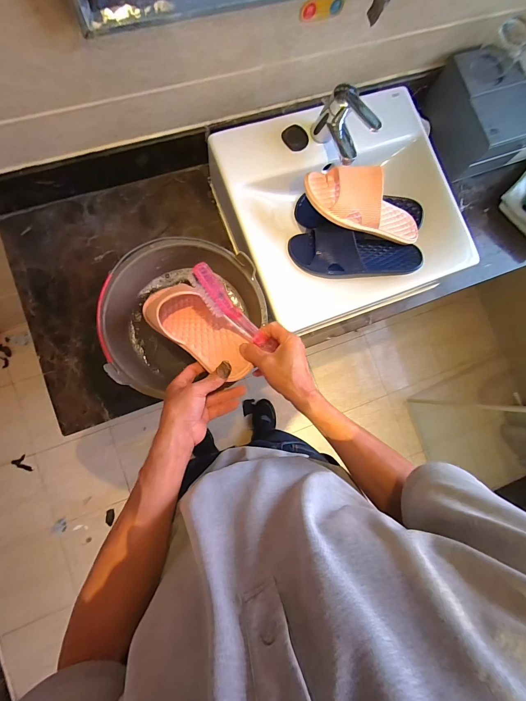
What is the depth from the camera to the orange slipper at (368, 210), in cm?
58.1
